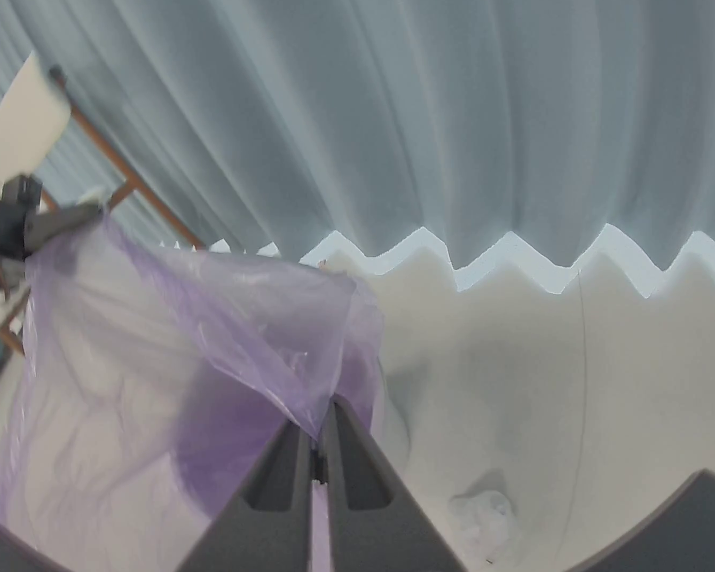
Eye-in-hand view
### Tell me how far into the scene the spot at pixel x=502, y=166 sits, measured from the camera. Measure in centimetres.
35.4cm

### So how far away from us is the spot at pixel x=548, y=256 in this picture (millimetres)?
437mm

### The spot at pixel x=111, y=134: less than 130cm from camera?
yep

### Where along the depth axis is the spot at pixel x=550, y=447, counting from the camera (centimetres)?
28.8cm

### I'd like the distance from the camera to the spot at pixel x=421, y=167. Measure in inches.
18.6in

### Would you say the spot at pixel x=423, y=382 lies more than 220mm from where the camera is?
yep

